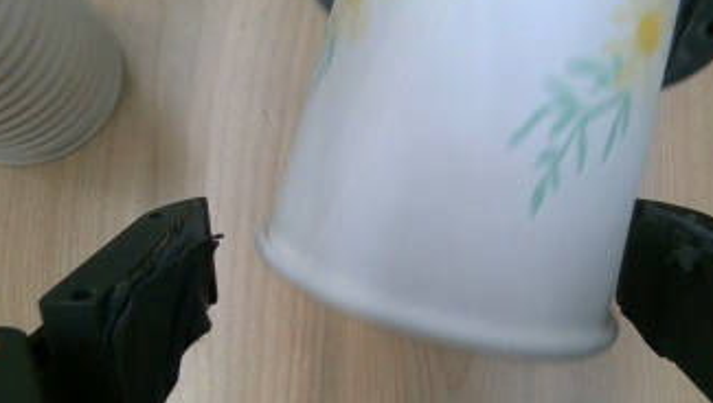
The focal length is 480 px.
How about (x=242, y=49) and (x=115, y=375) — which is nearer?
(x=115, y=375)

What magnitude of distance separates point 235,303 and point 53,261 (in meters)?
0.069

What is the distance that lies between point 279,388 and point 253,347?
18mm

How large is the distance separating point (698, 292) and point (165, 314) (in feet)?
0.282

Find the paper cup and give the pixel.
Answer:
(474,150)

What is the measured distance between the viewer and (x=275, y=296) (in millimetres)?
181

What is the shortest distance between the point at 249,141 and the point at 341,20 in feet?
0.380

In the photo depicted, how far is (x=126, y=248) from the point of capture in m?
0.076

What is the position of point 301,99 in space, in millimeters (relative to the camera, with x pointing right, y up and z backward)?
(-22, 41, -195)

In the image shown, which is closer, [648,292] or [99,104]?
[648,292]

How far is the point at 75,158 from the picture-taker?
18.6 centimetres

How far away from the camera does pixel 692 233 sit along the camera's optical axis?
7.7 centimetres

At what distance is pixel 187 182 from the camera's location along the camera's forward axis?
0.614 feet

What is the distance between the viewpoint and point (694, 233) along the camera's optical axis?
0.077 metres

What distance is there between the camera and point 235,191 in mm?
187

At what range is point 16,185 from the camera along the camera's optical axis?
184 mm

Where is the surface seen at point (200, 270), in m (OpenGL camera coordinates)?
(-0.029, -0.013, -0.090)
